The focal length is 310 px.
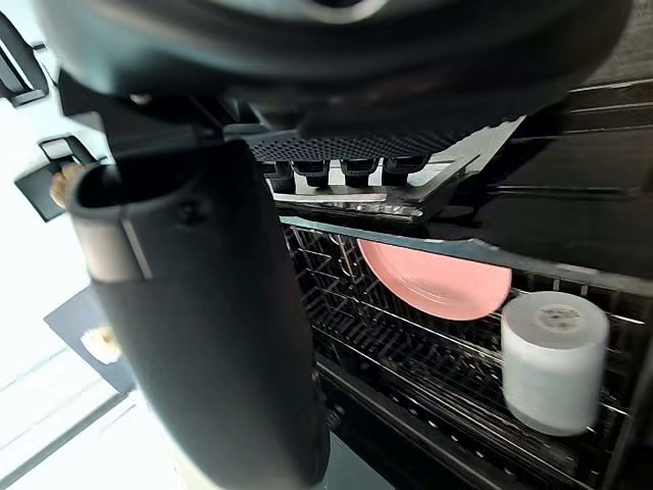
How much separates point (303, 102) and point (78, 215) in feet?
0.12

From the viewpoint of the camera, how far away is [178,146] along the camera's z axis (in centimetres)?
5.0

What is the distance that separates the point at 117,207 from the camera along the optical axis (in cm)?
4.4

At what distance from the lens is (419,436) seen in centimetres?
29.6

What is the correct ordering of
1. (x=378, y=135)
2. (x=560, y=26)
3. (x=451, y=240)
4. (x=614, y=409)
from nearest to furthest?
(x=560, y=26)
(x=378, y=135)
(x=451, y=240)
(x=614, y=409)

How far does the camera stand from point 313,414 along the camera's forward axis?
0.07 m

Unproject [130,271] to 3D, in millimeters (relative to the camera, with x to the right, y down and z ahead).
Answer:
(-30, 3, 46)

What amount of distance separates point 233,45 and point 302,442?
7.5 centimetres

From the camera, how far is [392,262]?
459mm

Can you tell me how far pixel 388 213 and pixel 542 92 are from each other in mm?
69

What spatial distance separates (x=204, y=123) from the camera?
0.167 feet

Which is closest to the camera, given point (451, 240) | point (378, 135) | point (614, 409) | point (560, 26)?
point (560, 26)

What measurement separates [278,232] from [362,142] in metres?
0.03

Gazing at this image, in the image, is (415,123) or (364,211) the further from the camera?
(364,211)

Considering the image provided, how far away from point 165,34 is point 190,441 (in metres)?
0.07

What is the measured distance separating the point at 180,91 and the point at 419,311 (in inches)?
17.42

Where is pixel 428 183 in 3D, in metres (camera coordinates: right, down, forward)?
(0.039, -0.027, 0.123)

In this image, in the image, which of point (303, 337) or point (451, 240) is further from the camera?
point (451, 240)

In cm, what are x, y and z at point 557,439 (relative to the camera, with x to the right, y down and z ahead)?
(20.1, 17.0, 27.0)

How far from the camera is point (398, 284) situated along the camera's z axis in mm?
460

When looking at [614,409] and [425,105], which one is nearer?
[425,105]

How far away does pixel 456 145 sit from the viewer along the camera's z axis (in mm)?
145

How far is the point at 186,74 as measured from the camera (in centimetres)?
4.4
